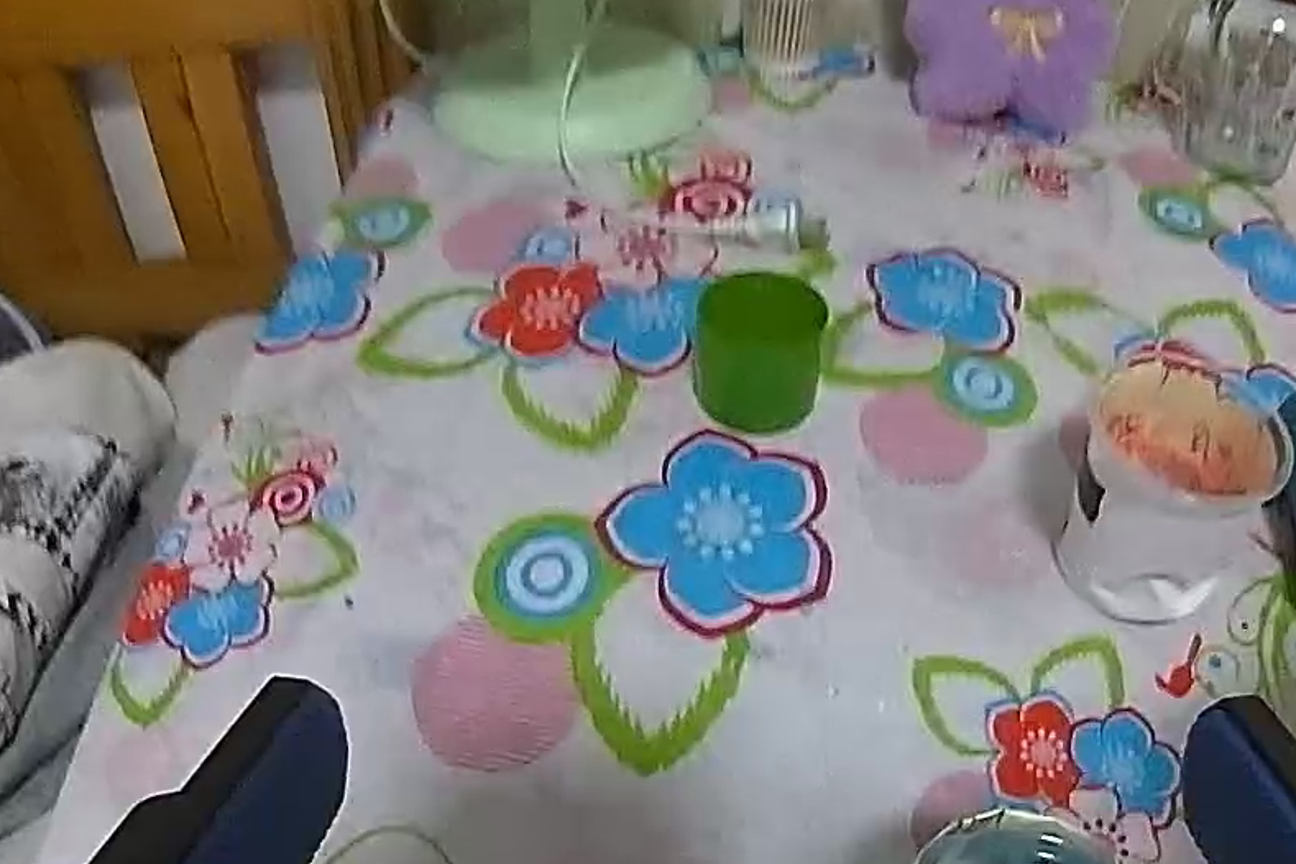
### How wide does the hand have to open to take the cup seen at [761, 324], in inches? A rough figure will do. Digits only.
2

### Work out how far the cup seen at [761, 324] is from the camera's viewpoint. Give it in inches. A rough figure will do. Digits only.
16

